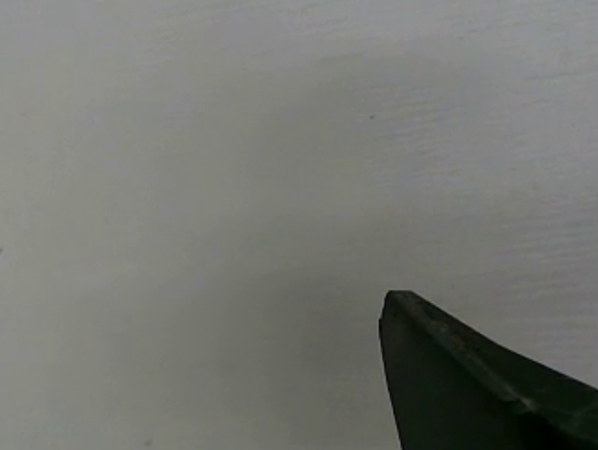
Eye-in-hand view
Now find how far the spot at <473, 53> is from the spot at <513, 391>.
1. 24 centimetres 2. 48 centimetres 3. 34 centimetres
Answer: 1
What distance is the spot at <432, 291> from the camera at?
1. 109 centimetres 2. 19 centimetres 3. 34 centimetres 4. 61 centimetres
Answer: 3
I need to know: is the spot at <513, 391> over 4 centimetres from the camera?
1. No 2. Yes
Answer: 2
